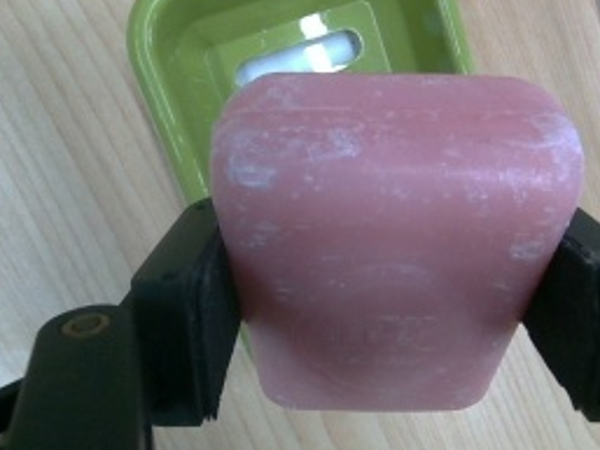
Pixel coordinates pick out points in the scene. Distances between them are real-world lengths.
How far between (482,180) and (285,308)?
38mm

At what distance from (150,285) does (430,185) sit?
0.124ft

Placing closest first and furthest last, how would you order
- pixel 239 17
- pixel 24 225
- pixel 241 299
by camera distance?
pixel 241 299, pixel 239 17, pixel 24 225

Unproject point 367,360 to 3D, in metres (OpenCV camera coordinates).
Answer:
(0.012, 0.024, 0.090)

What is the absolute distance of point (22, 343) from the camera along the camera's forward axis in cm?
18.1

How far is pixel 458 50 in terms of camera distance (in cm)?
14.6

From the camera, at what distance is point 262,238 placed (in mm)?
73

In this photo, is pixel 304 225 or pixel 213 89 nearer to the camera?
pixel 304 225

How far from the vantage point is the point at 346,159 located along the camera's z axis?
64 millimetres

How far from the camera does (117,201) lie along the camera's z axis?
0.18 meters

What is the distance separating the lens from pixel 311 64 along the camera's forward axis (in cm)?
16.9

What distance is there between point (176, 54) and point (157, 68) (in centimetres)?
1.2

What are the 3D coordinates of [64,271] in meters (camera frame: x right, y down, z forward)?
(-0.079, 0.016, 0.179)

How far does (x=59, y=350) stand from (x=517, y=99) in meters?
0.07

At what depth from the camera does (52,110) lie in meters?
0.17

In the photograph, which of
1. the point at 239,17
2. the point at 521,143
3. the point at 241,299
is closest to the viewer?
the point at 521,143

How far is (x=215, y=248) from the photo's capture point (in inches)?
3.02

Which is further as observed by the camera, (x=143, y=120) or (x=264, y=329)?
(x=143, y=120)

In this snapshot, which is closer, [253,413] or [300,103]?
[300,103]

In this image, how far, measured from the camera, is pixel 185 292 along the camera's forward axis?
2.62 inches

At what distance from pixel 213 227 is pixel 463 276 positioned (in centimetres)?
3.9

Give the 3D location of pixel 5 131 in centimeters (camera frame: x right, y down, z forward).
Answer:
(-9.4, -3.0, 17.2)

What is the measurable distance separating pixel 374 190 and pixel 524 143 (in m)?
0.02
